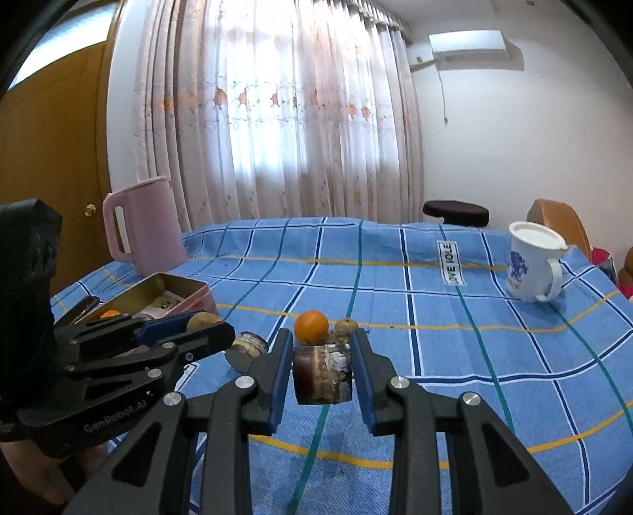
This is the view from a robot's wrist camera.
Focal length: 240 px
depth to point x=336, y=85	1.299 m
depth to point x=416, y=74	1.787 m
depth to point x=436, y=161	2.107 m
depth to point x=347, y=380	0.102 m
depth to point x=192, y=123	0.879 m
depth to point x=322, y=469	0.123 m
